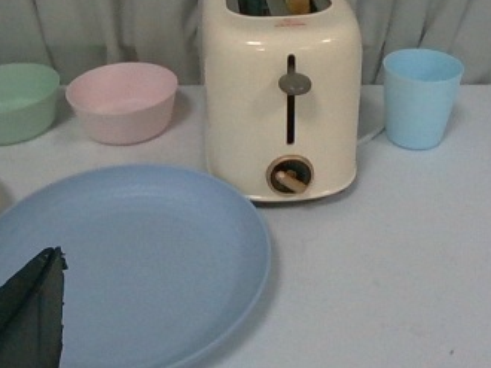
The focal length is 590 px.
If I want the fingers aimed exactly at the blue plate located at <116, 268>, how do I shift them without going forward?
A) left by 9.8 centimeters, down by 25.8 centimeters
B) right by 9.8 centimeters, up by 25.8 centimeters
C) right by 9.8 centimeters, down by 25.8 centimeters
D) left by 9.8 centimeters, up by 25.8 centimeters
A)
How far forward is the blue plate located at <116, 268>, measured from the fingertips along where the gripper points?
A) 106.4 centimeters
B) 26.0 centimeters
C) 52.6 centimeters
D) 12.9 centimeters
B)
